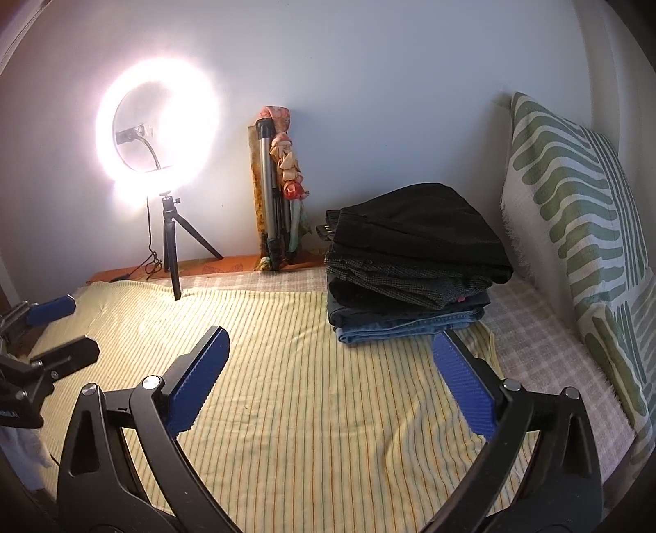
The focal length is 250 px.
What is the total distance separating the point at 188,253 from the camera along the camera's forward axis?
1.854ft

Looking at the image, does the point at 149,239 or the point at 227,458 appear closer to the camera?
the point at 227,458

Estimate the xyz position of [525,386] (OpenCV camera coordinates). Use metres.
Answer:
(0.268, 0.173, 0.234)

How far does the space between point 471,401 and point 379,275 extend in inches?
9.22

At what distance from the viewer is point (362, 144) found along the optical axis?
0.471 m

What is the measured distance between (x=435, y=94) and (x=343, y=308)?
18.47 inches

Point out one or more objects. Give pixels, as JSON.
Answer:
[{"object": "green-patterned pillow", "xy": [582, 245]}]

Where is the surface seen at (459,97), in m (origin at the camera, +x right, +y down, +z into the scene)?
(0.287, -0.358, 0.413)

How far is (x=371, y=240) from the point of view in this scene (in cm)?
27.7

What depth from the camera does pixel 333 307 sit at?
0.331 metres

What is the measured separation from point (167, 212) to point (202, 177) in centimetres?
10.6

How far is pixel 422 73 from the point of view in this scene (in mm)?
388

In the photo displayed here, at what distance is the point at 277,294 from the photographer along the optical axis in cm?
43.1

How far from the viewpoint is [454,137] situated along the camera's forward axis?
0.465 meters

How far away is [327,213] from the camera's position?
428mm

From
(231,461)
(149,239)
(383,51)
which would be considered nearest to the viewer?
(231,461)

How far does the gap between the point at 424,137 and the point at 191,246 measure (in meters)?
0.596

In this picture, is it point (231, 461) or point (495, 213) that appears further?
point (495, 213)
